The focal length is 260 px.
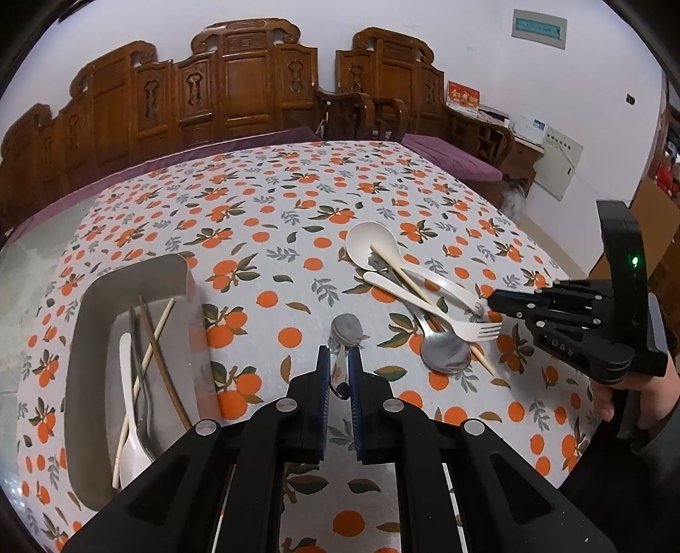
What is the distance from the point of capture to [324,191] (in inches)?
16.13

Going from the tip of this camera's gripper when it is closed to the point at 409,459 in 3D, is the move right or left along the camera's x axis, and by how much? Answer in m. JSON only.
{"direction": "right", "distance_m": 0.018}

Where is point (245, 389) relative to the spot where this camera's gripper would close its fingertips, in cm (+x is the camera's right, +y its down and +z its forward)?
(-7.3, 4.4, 5.4)

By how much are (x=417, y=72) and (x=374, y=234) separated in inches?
59.05

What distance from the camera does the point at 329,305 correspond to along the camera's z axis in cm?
24.9

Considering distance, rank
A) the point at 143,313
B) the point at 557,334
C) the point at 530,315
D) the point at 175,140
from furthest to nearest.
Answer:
1. the point at 175,140
2. the point at 143,313
3. the point at 530,315
4. the point at 557,334

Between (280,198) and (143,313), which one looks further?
(280,198)

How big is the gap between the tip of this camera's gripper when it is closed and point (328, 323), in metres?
0.104

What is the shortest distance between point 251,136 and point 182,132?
34.4cm

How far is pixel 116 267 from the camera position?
0.830 ft

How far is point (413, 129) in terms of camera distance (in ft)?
4.215

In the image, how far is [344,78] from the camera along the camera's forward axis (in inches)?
40.18

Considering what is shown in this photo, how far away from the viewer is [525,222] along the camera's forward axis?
1.472m

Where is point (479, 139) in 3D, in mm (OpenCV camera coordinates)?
(759, -810, 1096)

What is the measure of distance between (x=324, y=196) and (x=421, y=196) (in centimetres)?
17.9

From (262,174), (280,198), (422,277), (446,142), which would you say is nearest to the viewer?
(422,277)

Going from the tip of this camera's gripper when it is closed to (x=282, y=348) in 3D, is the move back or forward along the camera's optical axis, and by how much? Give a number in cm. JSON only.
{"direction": "forward", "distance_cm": 8.3}

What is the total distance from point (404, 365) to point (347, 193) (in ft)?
0.991

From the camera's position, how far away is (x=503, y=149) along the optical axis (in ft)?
3.186

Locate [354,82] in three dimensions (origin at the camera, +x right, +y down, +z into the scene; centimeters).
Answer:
(8.0, -107.7, 104.9)

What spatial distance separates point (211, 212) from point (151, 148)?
39.59 inches

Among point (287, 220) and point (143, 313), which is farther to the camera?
point (287, 220)

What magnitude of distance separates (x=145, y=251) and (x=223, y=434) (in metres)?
0.329

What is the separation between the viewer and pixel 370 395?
8.7 cm

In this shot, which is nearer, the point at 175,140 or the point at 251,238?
the point at 251,238

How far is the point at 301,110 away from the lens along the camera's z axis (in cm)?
104.5

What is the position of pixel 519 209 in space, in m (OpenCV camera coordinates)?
(1.245, -0.554, 1.427)
